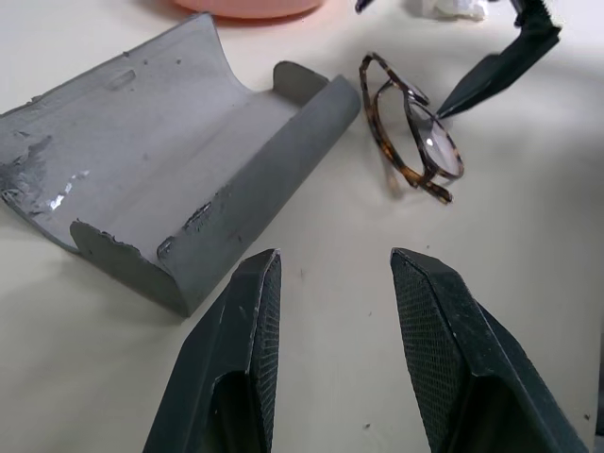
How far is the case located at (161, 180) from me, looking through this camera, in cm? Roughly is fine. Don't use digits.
nineteen centimetres

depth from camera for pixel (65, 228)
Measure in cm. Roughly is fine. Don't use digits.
sixteen centimetres

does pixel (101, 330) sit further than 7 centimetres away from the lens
yes

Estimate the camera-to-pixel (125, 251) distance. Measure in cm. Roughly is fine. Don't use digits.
thirteen centimetres

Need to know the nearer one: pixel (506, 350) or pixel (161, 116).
pixel (506, 350)

